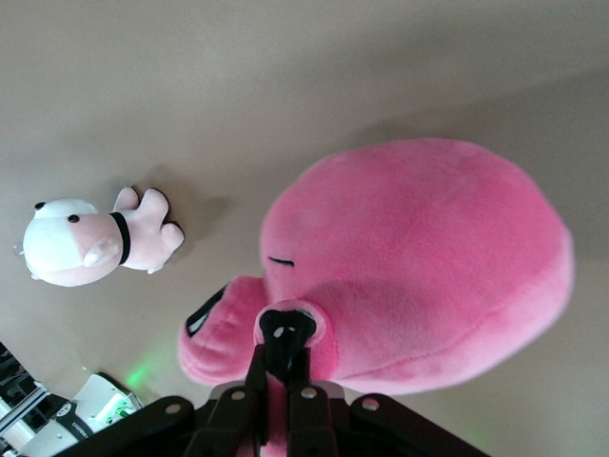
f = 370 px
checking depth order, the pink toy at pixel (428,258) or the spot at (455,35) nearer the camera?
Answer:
the pink toy at pixel (428,258)
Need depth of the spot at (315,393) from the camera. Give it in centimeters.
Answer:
11.6 cm
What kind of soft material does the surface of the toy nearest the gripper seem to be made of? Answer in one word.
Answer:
Plush
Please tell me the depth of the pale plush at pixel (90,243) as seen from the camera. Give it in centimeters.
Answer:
43.7 cm
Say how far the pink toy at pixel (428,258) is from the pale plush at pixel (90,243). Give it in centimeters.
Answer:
40.4 cm
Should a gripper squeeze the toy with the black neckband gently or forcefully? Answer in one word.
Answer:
Gently
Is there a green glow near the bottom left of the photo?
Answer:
Yes, a green glow is visible there.
